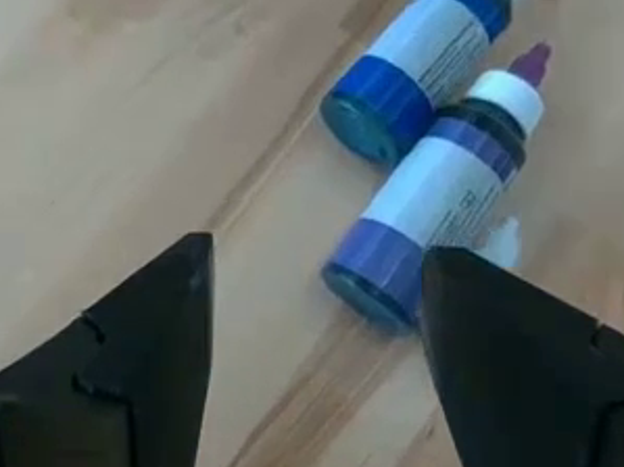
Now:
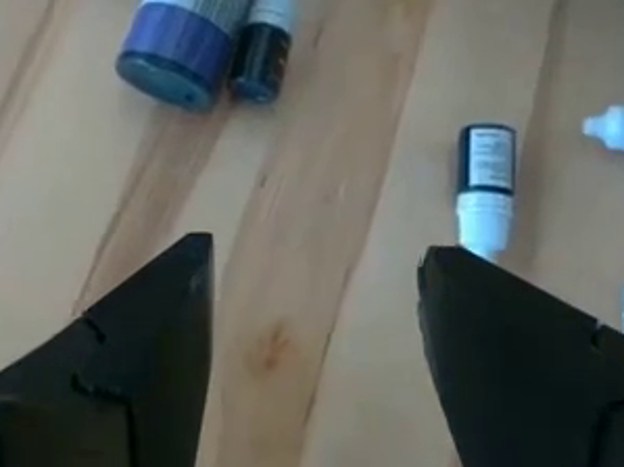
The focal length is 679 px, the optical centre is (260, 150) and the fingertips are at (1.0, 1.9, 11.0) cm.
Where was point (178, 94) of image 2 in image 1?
[373, 313]
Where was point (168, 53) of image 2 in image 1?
[380, 282]
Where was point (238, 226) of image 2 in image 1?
out of view
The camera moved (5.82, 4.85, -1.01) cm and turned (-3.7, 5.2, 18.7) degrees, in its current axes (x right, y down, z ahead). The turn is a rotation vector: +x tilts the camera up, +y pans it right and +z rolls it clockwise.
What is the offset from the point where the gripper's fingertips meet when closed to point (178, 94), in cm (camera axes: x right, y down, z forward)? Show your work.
In image 1: (373, 313)
Lens distortion: small
With the camera's turn undone = (373, 313) rotated by (3.7, -5.2, -18.7) degrees = (348, 232)
Disparity in x = 348 - 178 = 170 px
Pixels from centre = 348 - 260 = 88 px
Depth = (focal length × move right - pixels from centre × move ahead) / disparity = (679 × 5.82 - 88 × (-1.01)) / 170 = (3951.78 - (-88.88)) / 170 = 4040.66 / 170 = 23.8 cm
Right of the camera = (x - centre x) × depth / focal length = (178 - 260) × 23.8 / 679 = -2.9 cm
Down from the camera = (y - centre y) × depth / focal length = (94 - 150) × 23.8 / 679 = -2.0 cm
Offset = (right, down, depth) - fingertips = (-2.9, -2.0, 23.8) - (1.0, 1.9, 11.0) = (-3.9, -3.9, 12.8) cm
Would closing now pinch that exact spot? no
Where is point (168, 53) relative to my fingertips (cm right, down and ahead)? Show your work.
In image 1: (380, 282)
Lens distortion: small
With the camera's turn undone = (380, 282) rotated by (3.7, -5.2, -18.7) degrees = (346, 202)
Disparity in x = 346 - 168 = 178 px
Pixels from centre = 346 - 260 = 86 px
Depth = (focal length × move right - pixels from centre × move ahead) / disparity = (679 × 5.82 - 86 × (-1.01)) / 178 = (3951.78 - (-86.86)) / 178 = 4038.64 / 178 = 22.7 cm
Right of the camera = (x - centre x) × depth / focal length = (168 - 260) × 22.7 / 679 = -3.1 cm
Down from the camera = (y - centre y) × depth / focal length = (53 - 150) × 22.7 / 679 = -3.2 cm
Offset = (right, down, depth) - fingertips = (-3.1, -3.2, 22.7) - (1.0, 1.9, 11.0) = (-4.1, -5.1, 11.7) cm
Would closing now pinch that exact spot? no
